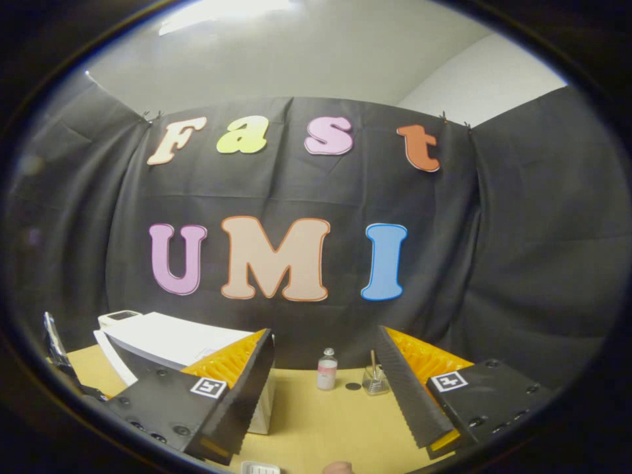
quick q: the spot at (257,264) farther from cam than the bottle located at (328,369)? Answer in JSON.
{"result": true}

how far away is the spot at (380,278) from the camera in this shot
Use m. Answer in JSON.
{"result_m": 0.70}

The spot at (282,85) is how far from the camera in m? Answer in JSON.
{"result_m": 1.47}

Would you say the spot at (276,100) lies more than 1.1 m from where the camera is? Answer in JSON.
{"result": false}

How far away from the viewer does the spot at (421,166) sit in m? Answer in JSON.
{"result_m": 0.73}

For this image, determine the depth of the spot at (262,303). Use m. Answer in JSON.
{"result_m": 0.67}

